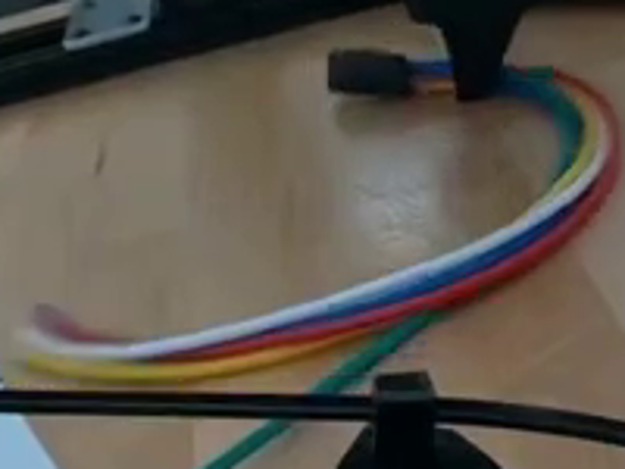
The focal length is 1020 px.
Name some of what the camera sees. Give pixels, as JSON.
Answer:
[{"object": "ziptie", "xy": [110, 404]}]

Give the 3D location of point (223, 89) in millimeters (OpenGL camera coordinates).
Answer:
(-45, 73, -523)

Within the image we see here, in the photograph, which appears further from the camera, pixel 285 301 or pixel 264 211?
pixel 264 211

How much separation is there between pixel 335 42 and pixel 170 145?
4.62 inches

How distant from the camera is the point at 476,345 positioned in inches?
11.84

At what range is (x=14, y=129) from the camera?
54.3 cm

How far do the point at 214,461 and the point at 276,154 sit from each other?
18.9 centimetres

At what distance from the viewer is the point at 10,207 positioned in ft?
1.518

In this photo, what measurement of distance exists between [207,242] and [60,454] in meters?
0.115

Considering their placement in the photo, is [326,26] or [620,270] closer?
[620,270]

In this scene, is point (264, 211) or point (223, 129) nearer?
point (264, 211)

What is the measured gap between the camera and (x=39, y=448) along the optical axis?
303 millimetres

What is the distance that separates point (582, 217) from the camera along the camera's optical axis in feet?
1.131

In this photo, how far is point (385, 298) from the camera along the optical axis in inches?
12.74

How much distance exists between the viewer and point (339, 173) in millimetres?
415

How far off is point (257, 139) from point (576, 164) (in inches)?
6.07

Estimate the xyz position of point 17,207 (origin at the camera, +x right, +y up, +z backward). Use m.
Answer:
(-0.133, 0.012, -0.461)

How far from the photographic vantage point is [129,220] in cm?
42.3
